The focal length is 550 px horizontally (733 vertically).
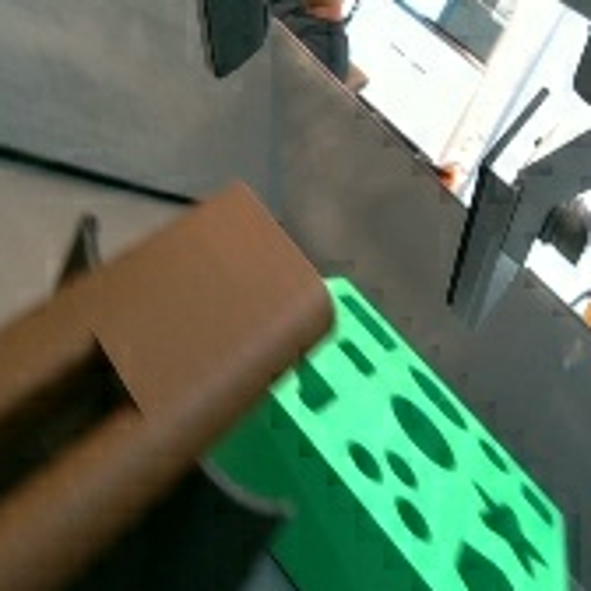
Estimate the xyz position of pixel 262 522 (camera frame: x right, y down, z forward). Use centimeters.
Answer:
(-1.0, 5.3, 17.4)

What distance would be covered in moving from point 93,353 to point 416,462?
0.682ft

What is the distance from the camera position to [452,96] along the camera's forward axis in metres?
2.565

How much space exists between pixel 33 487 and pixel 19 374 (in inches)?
1.09

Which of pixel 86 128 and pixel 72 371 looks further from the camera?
pixel 86 128

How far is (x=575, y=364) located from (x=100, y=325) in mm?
483

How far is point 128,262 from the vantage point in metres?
0.195

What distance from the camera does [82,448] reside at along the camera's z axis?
162mm

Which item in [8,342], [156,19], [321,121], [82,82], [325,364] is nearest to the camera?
[8,342]

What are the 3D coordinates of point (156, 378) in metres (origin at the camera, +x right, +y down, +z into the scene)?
(-0.043, 0.019, 0.174)

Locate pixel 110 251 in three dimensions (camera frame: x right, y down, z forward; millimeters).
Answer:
(-126, -23, 380)

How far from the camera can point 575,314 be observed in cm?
53.2

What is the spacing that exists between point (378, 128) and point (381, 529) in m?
0.442

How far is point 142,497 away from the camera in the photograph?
164mm

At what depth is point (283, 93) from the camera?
0.686 m

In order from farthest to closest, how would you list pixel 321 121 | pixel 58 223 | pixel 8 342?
pixel 321 121
pixel 58 223
pixel 8 342

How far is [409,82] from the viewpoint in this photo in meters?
2.662

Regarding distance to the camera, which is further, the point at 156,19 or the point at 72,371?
the point at 156,19

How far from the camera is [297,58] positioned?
0.682 metres

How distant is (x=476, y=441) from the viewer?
1.370 ft

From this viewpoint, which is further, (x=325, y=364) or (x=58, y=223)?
(x=58, y=223)

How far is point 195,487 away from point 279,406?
0.295ft

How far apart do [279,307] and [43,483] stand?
0.275ft
